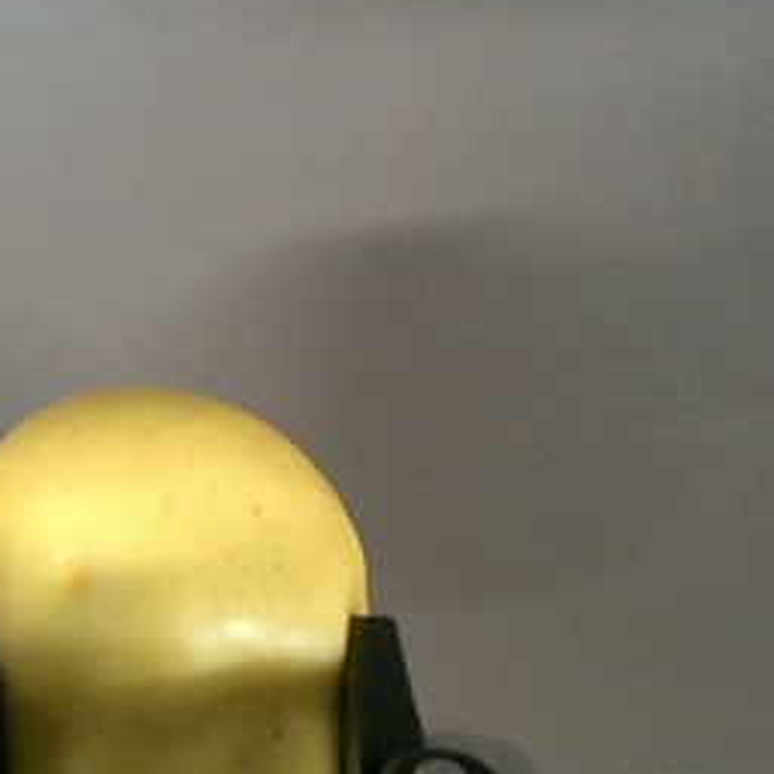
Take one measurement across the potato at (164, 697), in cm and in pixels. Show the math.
Actual span ≈ 4.1 cm
Edge pixels: (0, 691), (341, 705)
Span in the image = √((341 - 0)² + (705 - 691)²) = 341 px
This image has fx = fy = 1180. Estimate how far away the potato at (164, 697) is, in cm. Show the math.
Depth = focal length · actual span / span in the image = 1180 · 4.1 / 341 = 14.2 cm
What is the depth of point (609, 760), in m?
0.282
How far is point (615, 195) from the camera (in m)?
0.242
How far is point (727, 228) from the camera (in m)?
0.245
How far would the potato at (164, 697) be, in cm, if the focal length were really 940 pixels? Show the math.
Depth = focal length · actual span / span in the image = 940 · 4.1 / 341 = 11.3 cm
